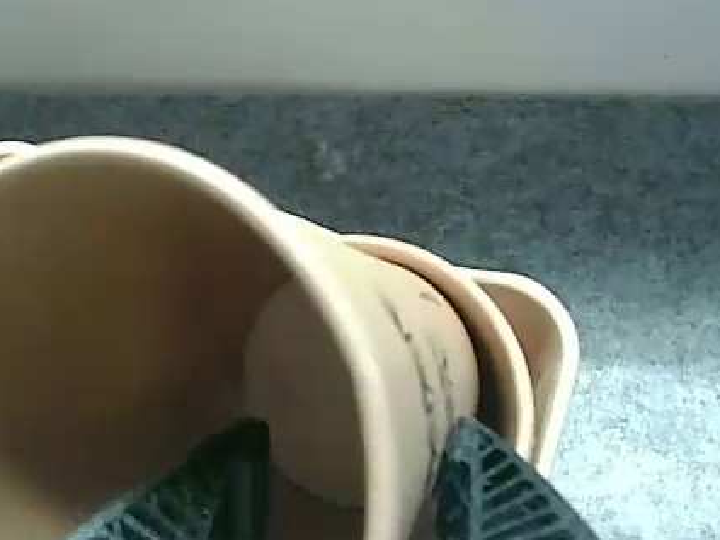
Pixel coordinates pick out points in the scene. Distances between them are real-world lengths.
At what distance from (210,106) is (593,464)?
0.816 feet

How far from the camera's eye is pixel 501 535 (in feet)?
0.321

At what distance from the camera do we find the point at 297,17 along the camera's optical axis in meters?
0.355

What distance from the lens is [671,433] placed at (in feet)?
1.004

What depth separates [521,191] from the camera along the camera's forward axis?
363mm

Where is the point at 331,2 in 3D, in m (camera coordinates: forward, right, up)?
(0.346, -0.013, 0.119)

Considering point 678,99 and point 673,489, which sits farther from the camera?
point 678,99

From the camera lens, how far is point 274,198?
36.5 cm

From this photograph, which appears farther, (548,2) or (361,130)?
(361,130)

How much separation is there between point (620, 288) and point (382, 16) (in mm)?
160

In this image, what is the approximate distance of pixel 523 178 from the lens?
14.43 inches

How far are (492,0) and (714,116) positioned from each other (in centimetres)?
12.5

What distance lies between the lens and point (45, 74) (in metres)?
0.396

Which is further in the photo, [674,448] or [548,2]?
[548,2]

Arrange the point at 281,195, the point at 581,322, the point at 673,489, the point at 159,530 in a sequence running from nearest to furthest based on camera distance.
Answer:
the point at 159,530 → the point at 673,489 → the point at 581,322 → the point at 281,195

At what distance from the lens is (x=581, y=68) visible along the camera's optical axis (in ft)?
1.229

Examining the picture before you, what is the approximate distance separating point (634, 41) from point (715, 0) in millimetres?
35

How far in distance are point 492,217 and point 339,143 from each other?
84 mm

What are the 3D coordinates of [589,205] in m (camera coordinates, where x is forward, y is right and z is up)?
(0.358, 0.104, 0.029)

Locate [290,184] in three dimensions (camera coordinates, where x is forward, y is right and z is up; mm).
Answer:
(368, -34, 41)

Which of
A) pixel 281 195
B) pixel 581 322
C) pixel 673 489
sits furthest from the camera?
pixel 281 195

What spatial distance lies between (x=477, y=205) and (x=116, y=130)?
18.6 centimetres

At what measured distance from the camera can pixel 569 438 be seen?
305mm
